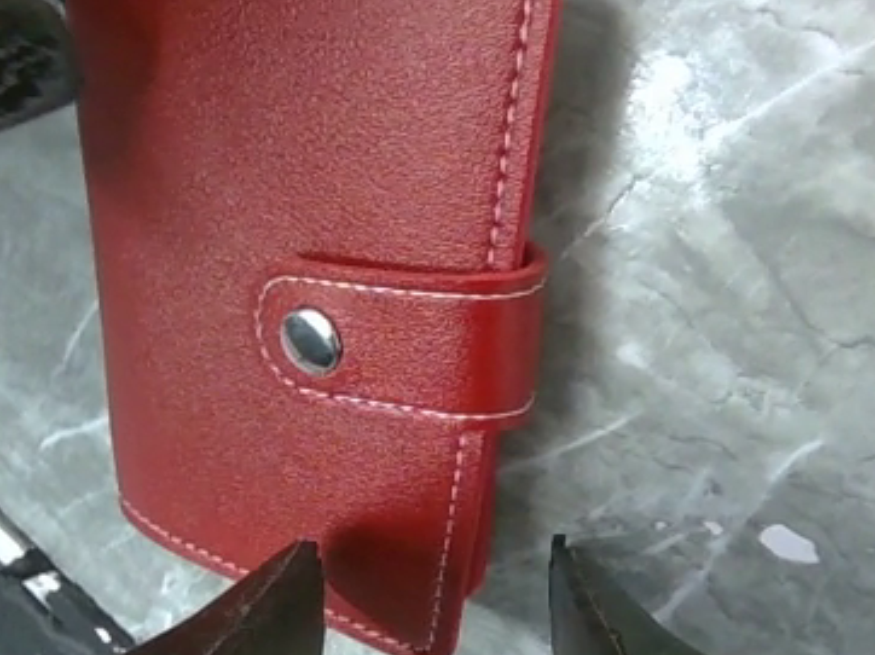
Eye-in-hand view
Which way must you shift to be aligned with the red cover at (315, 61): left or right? left
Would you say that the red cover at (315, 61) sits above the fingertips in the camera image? yes
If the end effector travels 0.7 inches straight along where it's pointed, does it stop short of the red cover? yes
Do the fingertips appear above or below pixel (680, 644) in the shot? above
